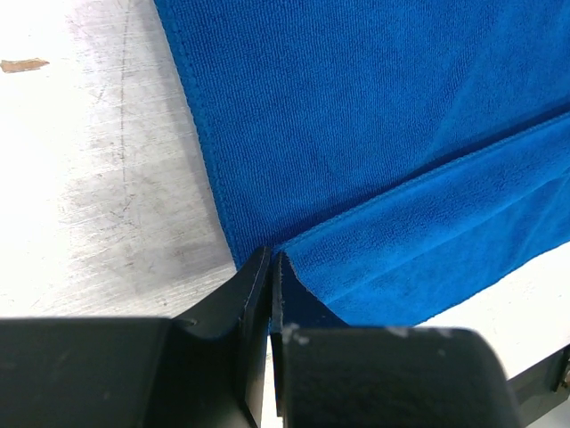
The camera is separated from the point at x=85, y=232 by 13.0 cm.
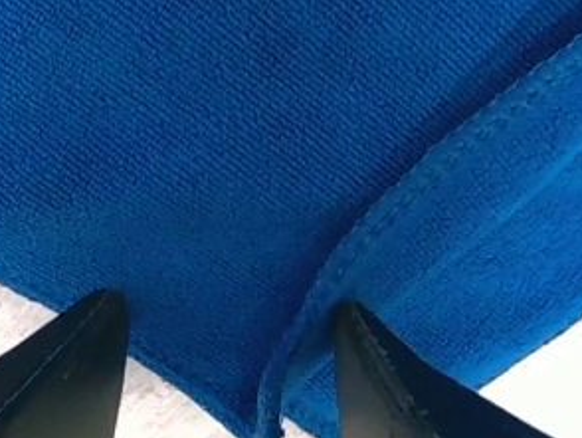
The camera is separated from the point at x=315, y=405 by 17.1 cm.
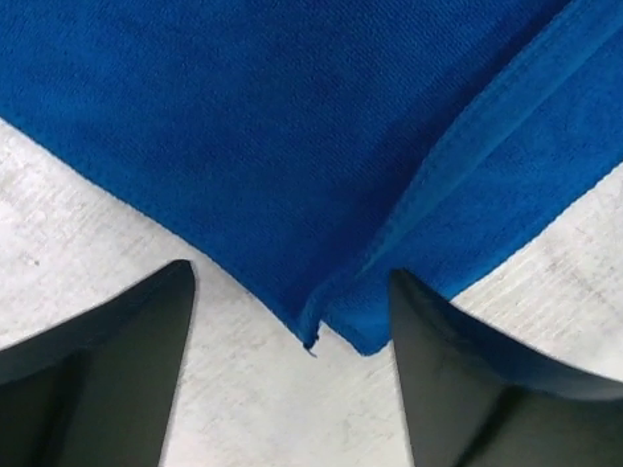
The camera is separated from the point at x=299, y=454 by 22.6 cm.
